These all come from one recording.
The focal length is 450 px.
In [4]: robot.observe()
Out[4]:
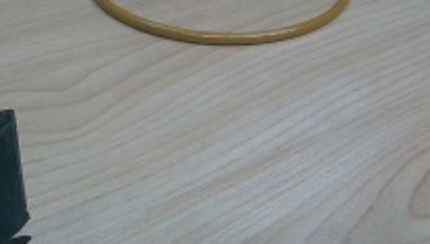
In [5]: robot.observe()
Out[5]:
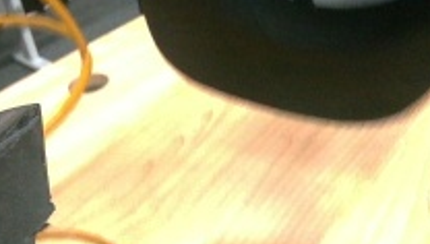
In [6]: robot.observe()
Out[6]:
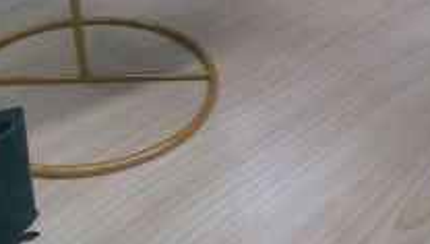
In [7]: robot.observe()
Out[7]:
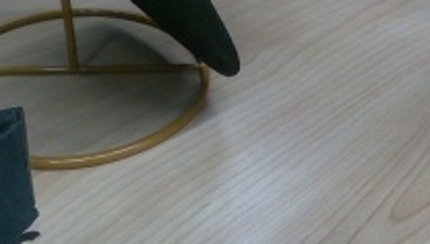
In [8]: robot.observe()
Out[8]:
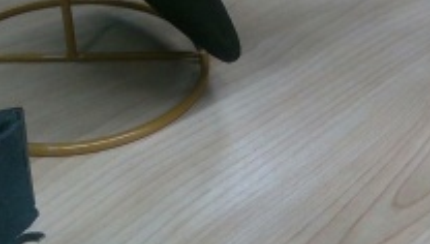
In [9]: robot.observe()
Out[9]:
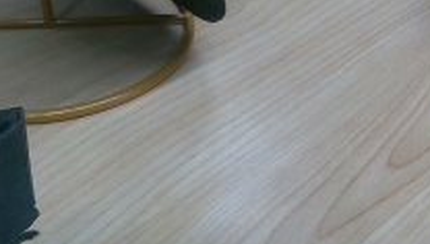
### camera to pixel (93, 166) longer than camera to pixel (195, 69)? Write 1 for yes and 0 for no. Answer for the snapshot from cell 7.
0

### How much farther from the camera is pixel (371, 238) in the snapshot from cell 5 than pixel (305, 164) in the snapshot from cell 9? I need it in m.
0.143

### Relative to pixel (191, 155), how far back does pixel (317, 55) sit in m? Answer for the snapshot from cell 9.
0.060

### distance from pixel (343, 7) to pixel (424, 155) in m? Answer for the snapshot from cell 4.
0.106

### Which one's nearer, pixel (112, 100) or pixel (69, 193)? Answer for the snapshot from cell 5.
pixel (69, 193)

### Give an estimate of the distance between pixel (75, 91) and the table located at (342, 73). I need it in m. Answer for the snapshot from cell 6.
0.168

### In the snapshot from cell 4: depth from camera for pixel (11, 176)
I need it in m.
0.082

